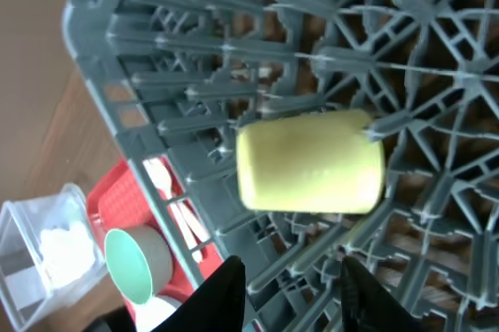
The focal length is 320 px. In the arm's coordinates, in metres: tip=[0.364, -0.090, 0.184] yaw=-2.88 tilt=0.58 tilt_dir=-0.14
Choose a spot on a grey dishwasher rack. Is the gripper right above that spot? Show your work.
Grey dishwasher rack: pixel (492, 105)
Where the gripper would land: (414, 155)
Offset right in the image: about 0.047 m
Offset up in the image: about 0.041 m
Image right, in the arm's axes = (cos(yaw), sin(yaw)) = (cos(-2.88), sin(-2.88)) = (-0.966, -0.259)
Image up, in the arm's axes = (-sin(yaw), cos(yaw)) = (0.259, -0.966)
Move = offset right * image right + offset up * image up = 0.047 * (-0.966, -0.259) + 0.041 * (0.259, -0.966) = (-0.035, -0.052) m
Target = tip + move = (0.364, -0.090) + (-0.035, -0.052) = (0.329, -0.142) m
Distance to move = sqrt((-0.035)^2 + (-0.052)^2) = 0.063 m
Lined up (within 0.02 m)? 0.063 >= 0.02, so no
